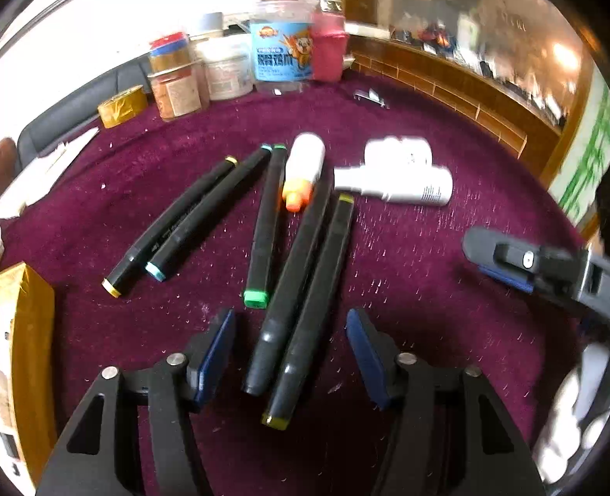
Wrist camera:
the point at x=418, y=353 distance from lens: 114 mm.
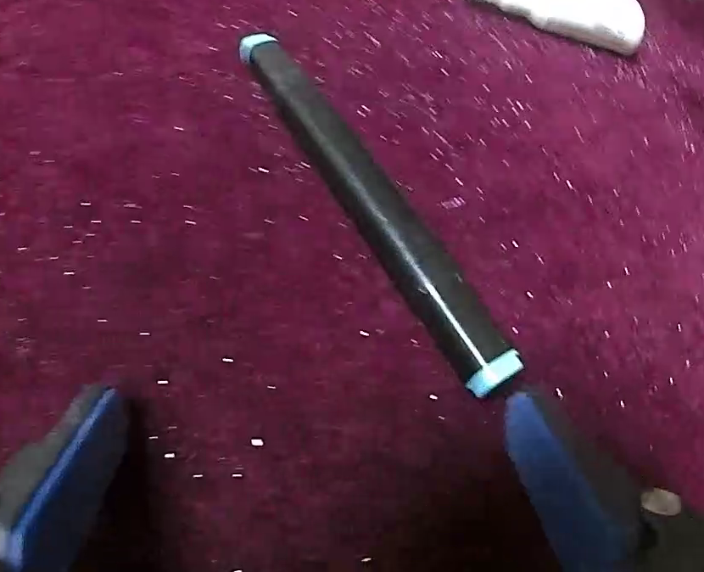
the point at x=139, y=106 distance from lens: 168 mm.
